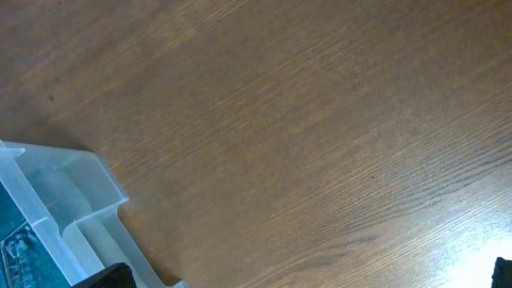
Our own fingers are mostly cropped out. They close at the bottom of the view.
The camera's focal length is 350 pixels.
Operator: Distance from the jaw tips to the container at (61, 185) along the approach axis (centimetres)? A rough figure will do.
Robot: 19 centimetres from the fingertips.
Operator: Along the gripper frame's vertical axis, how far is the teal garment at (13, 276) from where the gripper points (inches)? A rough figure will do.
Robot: It's 5 inches down.
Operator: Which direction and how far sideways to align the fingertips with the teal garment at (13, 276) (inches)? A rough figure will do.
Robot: 9 inches to the left, approximately.
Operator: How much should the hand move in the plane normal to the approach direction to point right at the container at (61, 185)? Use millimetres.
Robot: The gripper should go 215 millimetres to the left and 79 millimetres down.
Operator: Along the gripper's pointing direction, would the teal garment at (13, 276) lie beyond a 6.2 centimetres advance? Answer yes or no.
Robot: yes
